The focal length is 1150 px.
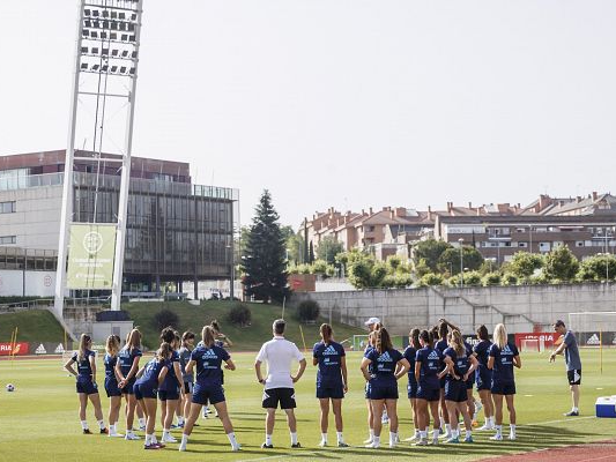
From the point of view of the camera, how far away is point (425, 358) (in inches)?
827

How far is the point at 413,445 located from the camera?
20.9m

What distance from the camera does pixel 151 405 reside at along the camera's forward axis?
21.5m

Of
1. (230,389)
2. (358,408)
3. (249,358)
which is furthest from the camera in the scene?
(249,358)

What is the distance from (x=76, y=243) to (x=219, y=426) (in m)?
54.7

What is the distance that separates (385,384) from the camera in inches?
797

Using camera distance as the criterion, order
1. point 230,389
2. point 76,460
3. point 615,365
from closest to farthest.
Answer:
point 76,460
point 230,389
point 615,365

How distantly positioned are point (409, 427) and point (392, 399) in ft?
15.2

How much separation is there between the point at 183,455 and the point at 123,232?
5993 centimetres

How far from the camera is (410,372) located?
2134 centimetres

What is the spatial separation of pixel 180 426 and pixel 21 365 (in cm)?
4071

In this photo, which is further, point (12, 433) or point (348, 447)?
point (12, 433)

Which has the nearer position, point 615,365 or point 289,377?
point 289,377

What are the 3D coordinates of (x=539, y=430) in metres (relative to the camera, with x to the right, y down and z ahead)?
(4.63, 3.99, 23.05)

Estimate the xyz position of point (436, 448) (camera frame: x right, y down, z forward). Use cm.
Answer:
(225, 383, 2024)

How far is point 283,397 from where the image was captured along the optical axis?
66.0 feet

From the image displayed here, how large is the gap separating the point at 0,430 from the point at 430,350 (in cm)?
1002

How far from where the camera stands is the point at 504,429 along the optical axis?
2344 centimetres

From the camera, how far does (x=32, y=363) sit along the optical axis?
220ft

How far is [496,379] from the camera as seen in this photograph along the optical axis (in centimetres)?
2154

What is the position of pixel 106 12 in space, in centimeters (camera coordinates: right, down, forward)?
(-1358, -1479, 7802)

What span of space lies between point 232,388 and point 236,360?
1054 inches

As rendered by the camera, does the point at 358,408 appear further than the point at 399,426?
Yes
